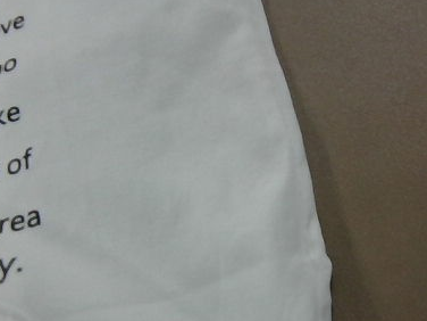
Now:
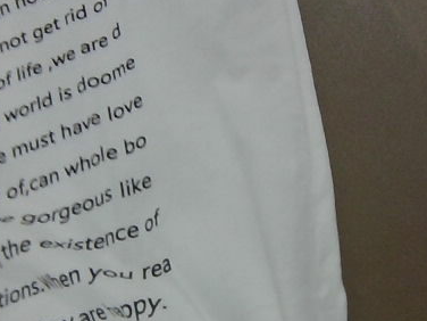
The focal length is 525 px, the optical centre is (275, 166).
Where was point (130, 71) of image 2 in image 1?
out of view
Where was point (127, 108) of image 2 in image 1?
[4, 29]
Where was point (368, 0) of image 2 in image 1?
out of view
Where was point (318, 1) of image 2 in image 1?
out of view
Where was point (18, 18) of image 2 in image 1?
out of view
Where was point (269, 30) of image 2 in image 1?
out of view
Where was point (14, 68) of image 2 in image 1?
out of view
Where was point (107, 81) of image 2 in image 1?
out of view
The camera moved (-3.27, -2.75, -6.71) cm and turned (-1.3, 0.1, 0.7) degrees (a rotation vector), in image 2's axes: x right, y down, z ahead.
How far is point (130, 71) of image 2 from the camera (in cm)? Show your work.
Same point in image 1: out of view, so can't triangulate
Depth: about 28.8 cm
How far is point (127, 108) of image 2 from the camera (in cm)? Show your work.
Same point in image 1: (4, 29)
Lens distortion: small
With the camera's turn undone = (4, 29) rotated by (1.3, -0.1, -0.7) degrees = (-1, 19)
Parallax in x = -1 - 127 = -128 px
Pixels from centre = -1 - 275 = -276 px
Depth = (focal length * move right - pixels from centre * move ahead) / parallax = (525 * (-3.27) - (-276) * (-6.71)) / (-128) = (-1716.75 - 1851.96) / (-128) = -3568.71 / (-128) = 27.9 cm
